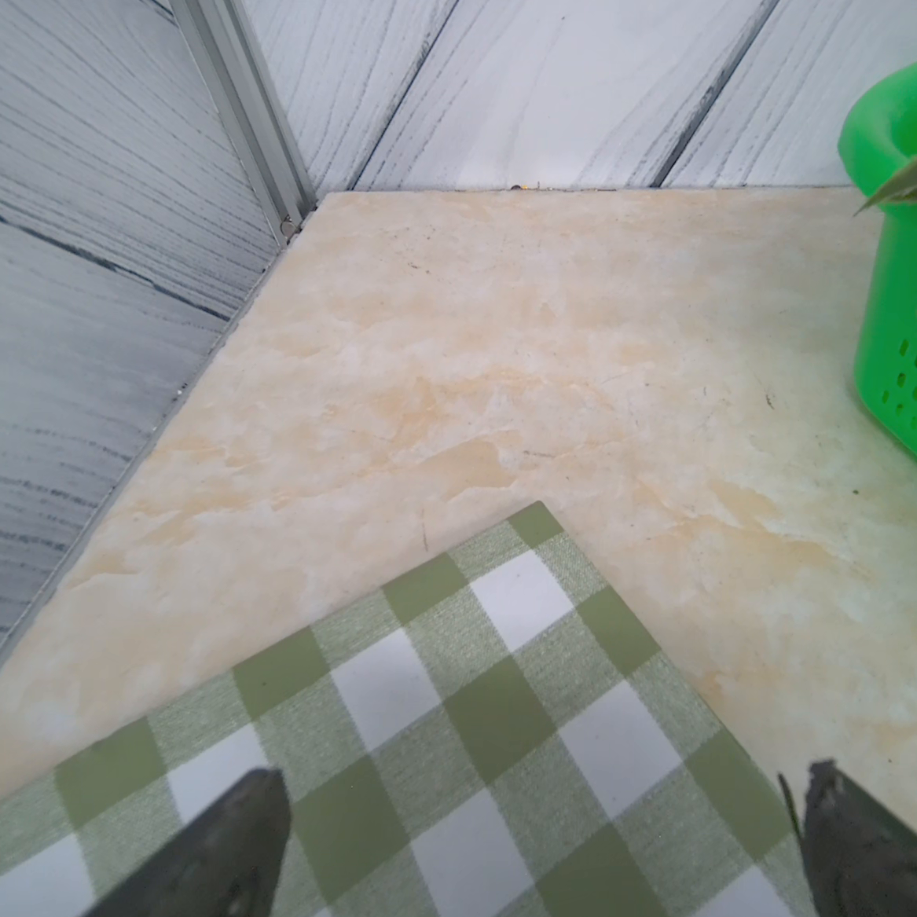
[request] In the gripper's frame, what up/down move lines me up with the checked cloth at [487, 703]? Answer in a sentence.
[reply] The up/down offset of the checked cloth at [487, 703] from the tool axis, in the tool frame, is 3.3 cm down.
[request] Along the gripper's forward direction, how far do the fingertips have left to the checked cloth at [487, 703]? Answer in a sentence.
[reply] The along-axis distance from the fingertips to the checked cloth at [487, 703] works out to 4.7 cm.
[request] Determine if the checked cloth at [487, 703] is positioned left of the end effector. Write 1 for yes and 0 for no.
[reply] 1
